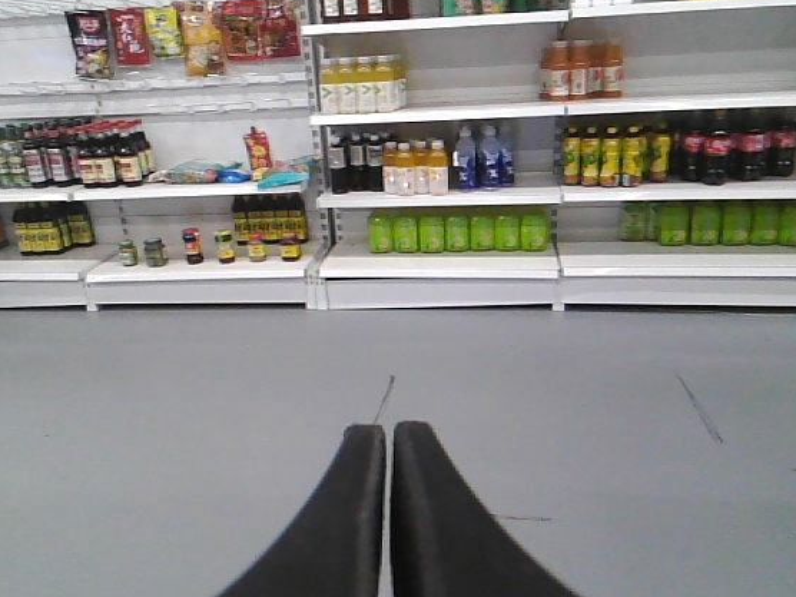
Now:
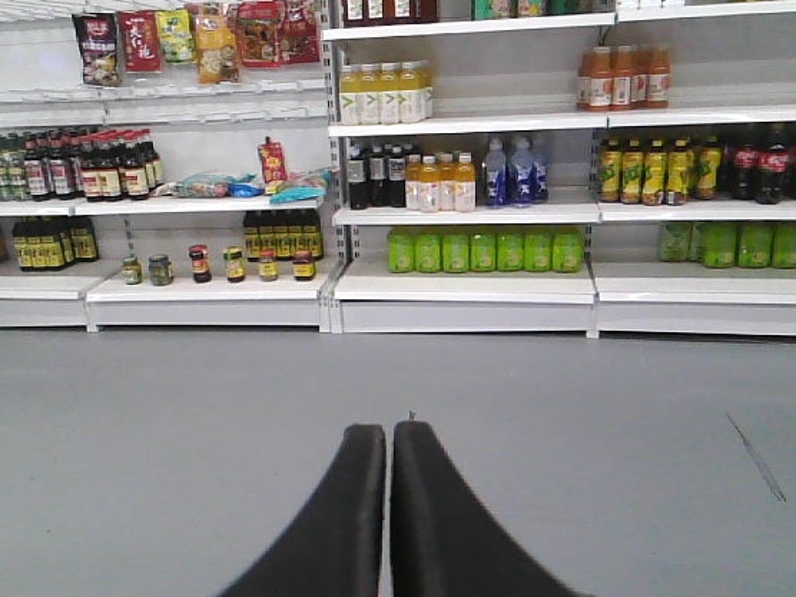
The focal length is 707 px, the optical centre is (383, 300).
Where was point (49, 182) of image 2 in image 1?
[47, 170]
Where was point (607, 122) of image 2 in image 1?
[565, 110]
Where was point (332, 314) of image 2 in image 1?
[318, 291]
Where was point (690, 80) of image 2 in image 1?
[641, 72]
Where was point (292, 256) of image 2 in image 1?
[279, 239]
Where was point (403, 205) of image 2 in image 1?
[381, 189]
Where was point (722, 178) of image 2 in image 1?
[673, 161]
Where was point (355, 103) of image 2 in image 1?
[334, 94]
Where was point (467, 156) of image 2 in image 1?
[439, 143]
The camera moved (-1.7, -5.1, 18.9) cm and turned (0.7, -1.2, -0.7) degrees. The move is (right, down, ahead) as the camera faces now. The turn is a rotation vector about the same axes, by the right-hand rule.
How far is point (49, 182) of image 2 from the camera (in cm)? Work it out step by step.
Match in image 1: (47, 170)
Lens distortion: small
Without the rotation = (47, 170) rotated by (-0.7, 1.2, 0.7) degrees = (67, 176)
Shift in x = 67 − 49 = 18 px
Pixels from centre = 67 − 383 = -316 px
Depth = (focal length × move right − pixels from centre × move ahead) / shift = (707 × (-1.7) − (-316) × 18.9) / 18 = (-1201.9 − (-5972.4)) / 18 = 4770.5 / 18 = 265.0 cm
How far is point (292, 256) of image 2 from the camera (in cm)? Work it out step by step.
Match in image 1: (279, 239)
Lens distortion: small
Without the rotation = (279, 239) rotated by (-0.7, 1.2, 0.7) degrees = (295, 247)
Shift in y = 247 − 256 = -9 px, too small to triangulate
Estimated depth ≈ 268.1 cm
